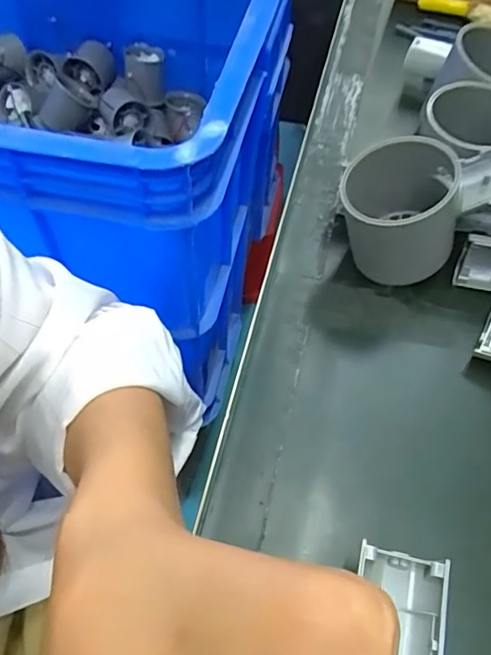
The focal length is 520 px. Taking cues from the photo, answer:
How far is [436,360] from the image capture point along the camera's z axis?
0.917ft

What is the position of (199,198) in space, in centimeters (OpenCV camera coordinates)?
(-2.8, -7.8, 35.3)

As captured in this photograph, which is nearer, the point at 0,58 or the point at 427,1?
the point at 427,1

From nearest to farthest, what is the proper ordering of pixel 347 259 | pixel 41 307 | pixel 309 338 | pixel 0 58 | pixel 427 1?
pixel 41 307
pixel 309 338
pixel 347 259
pixel 427 1
pixel 0 58

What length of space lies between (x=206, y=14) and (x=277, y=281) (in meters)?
0.49

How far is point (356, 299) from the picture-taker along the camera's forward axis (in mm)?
301

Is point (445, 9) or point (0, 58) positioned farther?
point (0, 58)

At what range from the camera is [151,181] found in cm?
33.2

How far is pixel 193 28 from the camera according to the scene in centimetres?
70.1

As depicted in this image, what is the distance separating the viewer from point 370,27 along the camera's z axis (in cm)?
47.1

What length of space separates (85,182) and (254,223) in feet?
1.34

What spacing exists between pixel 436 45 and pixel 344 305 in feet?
0.70

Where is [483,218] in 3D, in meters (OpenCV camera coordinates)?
(0.137, -0.059, 0.313)

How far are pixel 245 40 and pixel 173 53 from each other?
0.39 m

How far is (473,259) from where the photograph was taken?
296 millimetres

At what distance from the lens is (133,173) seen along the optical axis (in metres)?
0.33

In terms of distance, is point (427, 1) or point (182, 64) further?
point (182, 64)

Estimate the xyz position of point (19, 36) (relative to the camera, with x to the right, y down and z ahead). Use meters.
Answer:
(-0.294, -0.370, 0.771)

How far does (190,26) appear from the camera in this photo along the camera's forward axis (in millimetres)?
699

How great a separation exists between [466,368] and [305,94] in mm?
717

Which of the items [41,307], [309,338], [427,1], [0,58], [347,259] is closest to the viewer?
[41,307]

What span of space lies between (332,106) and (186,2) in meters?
0.35

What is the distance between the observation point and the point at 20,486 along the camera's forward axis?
0.33 meters
